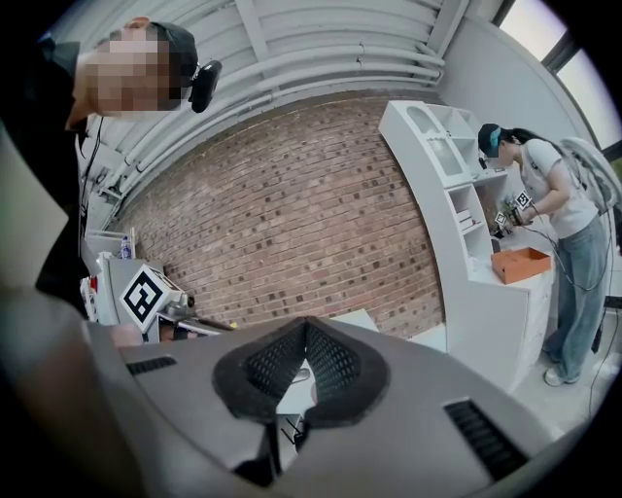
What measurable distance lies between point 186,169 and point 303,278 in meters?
1.545

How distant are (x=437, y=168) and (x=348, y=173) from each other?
0.557 meters

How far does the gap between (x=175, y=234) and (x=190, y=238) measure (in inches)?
8.82

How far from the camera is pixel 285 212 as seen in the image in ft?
3.172

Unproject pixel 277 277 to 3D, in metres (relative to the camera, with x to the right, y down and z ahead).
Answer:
(-0.219, 0.207, 0.946)

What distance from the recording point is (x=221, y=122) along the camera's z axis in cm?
102.8

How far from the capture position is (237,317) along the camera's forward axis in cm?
96.3

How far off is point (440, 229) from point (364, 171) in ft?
2.025

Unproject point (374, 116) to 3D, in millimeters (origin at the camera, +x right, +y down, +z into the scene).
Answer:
(549, -1119, 959)

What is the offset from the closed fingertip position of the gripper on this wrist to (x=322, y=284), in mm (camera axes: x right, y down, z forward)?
(80, 189, 808)

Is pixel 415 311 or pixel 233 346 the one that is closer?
pixel 233 346

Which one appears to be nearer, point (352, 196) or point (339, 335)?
point (339, 335)

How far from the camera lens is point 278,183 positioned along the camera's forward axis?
3.232 feet

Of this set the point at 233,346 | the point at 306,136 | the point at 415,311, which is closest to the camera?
the point at 233,346

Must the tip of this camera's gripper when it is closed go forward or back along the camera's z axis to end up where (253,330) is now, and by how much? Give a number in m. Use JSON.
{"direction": "back", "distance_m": 0.025}

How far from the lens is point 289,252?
0.948 m

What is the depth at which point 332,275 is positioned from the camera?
35.89 inches

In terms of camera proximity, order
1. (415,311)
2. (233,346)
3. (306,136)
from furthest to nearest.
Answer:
(306,136) → (415,311) → (233,346)

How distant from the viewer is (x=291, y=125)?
3.328 feet

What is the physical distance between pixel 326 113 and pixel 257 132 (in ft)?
2.015

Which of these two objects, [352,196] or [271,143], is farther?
[271,143]

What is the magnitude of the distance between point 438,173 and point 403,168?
28.9 cm

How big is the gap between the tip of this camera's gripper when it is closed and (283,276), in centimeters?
86.6

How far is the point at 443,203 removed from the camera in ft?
2.025

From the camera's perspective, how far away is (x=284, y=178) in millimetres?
983

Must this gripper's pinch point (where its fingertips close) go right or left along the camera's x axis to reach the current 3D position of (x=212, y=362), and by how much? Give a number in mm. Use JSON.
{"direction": "left", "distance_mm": 36}

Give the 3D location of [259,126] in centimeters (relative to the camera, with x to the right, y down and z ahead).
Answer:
(-45.4, -105.1, 104.5)
